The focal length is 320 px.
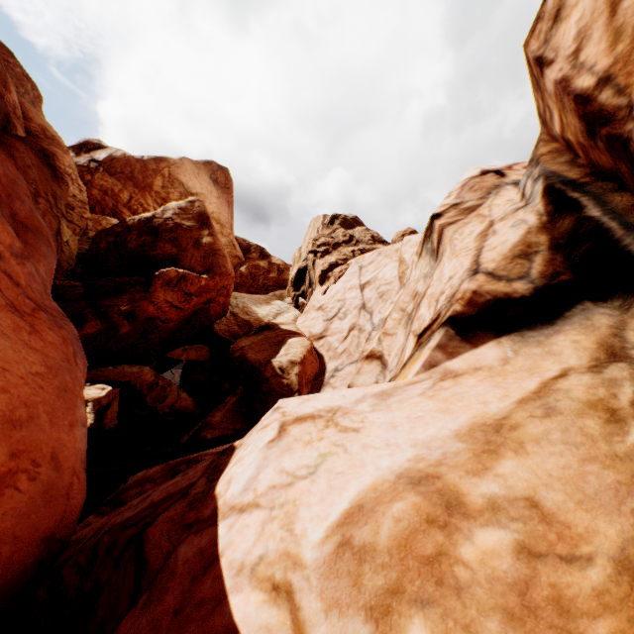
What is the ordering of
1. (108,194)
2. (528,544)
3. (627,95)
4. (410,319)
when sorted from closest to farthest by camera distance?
1. (528,544)
2. (627,95)
3. (410,319)
4. (108,194)

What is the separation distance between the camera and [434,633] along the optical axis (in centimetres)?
258

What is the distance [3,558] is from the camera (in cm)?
505

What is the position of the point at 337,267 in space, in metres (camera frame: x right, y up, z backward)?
(1.77, 4.28, -27.66)

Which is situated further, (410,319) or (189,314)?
(189,314)

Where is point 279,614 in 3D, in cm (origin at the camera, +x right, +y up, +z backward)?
(-33, -264, -281)

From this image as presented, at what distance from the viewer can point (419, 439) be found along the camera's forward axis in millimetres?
4109

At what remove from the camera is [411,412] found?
4.68m

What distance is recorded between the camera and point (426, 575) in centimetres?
286

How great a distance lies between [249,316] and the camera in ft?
97.0

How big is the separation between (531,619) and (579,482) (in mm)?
1354

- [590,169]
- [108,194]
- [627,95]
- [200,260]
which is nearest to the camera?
[627,95]

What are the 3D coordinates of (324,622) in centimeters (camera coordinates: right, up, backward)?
(6, -263, -273)

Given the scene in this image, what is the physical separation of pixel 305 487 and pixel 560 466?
2.85 meters

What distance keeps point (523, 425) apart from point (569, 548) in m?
1.20

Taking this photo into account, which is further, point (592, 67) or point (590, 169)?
point (590, 169)

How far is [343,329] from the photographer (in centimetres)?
2273

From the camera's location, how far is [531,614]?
258 centimetres

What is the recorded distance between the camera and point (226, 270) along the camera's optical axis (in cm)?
2375

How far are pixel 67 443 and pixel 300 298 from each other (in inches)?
1003

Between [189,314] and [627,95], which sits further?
[189,314]

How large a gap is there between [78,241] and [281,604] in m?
32.6

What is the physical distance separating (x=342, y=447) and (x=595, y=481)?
2.78 m
